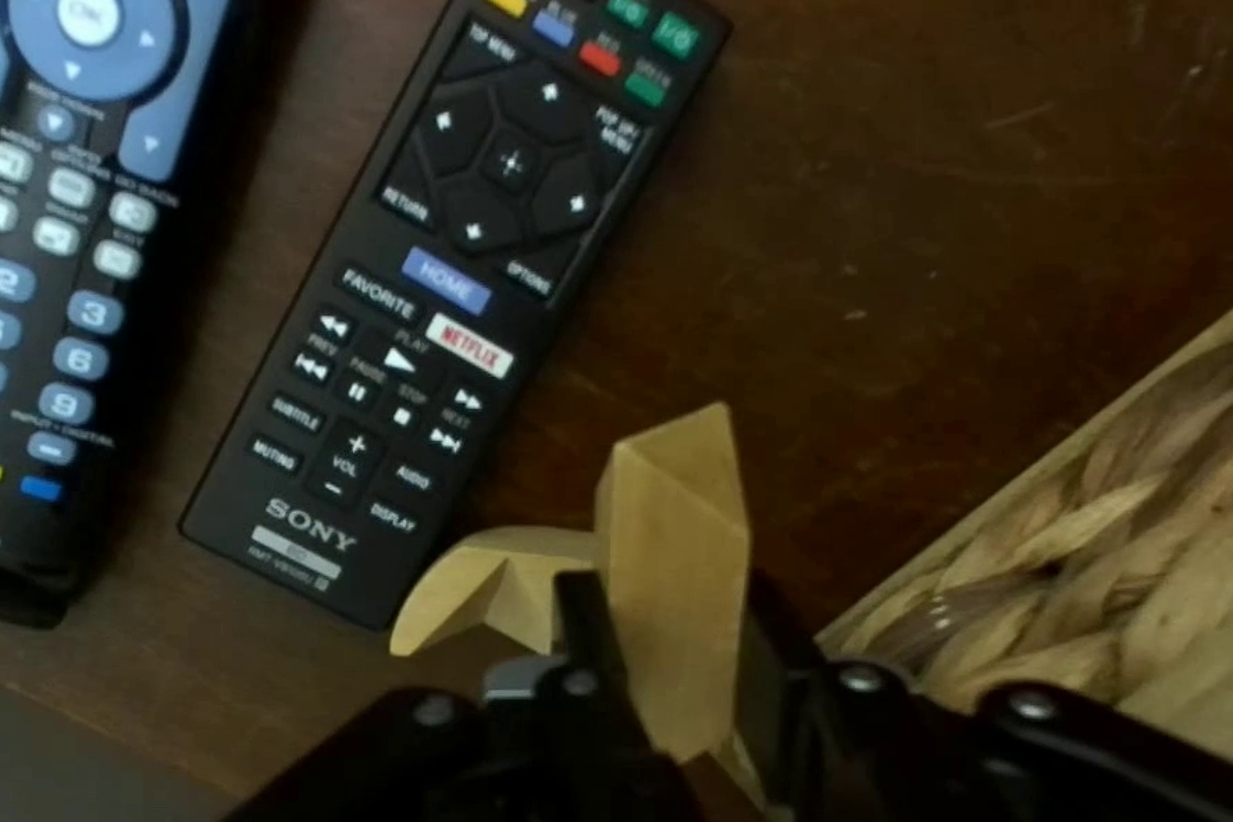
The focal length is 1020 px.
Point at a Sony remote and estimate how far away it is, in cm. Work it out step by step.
Pixel: (435, 306)
Endpoints: (342, 213), (552, 332)
Size in pixels = √((552 − 342)² + (332 − 213)²) = 241 px
Actual size ≈ 4.3 cm
Distance = focal length × actual size ÷ size in pixels = 1020 × 4.3 ÷ 241 = 18.2 cm
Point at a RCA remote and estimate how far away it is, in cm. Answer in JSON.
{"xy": [6, 306], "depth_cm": 17.2}
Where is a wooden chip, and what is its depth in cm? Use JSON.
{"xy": [670, 557], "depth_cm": 15.8}
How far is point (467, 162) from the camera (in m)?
0.177
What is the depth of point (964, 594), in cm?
19.5
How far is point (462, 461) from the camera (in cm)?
19.3
